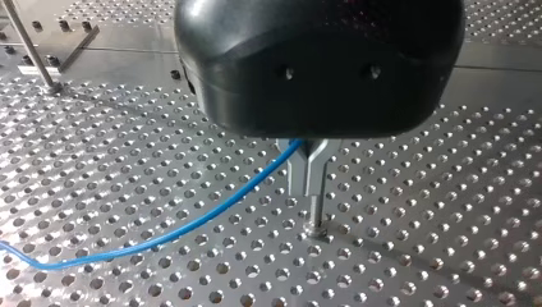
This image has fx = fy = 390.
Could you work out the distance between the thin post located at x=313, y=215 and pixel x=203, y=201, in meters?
0.089 meters
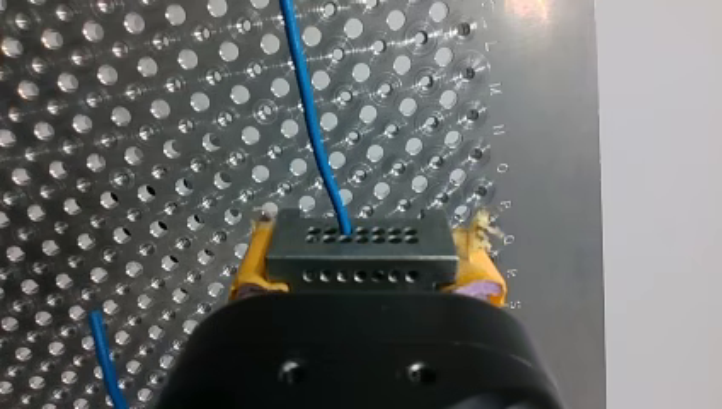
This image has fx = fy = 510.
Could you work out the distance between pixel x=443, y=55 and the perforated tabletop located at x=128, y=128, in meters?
0.160 meters
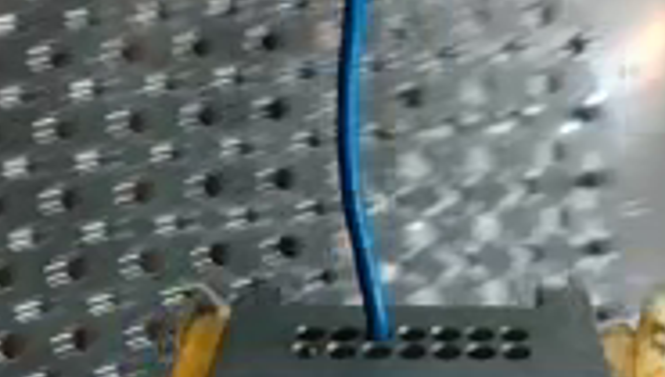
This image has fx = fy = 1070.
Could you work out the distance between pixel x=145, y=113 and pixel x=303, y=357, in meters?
0.206 meters
